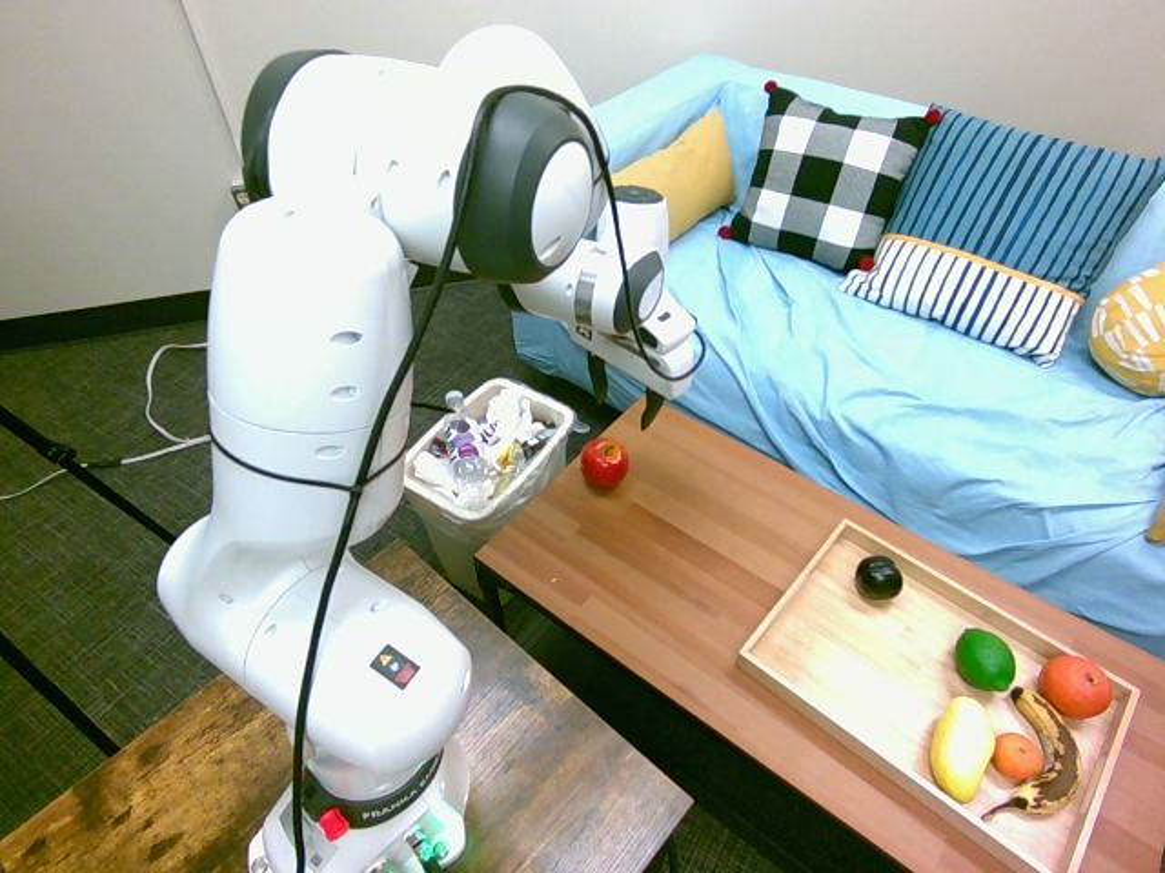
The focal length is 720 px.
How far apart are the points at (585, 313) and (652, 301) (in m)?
0.085
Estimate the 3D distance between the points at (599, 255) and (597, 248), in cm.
1.3
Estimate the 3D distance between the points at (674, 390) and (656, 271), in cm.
18.4
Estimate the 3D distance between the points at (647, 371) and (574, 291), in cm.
20.4
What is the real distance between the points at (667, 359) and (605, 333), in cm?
11.9
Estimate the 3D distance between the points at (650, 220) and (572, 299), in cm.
12.8
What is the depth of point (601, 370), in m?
1.045
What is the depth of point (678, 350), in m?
0.909
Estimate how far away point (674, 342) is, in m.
0.894
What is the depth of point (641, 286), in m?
0.783
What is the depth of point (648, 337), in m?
0.892
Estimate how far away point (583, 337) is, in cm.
102.0
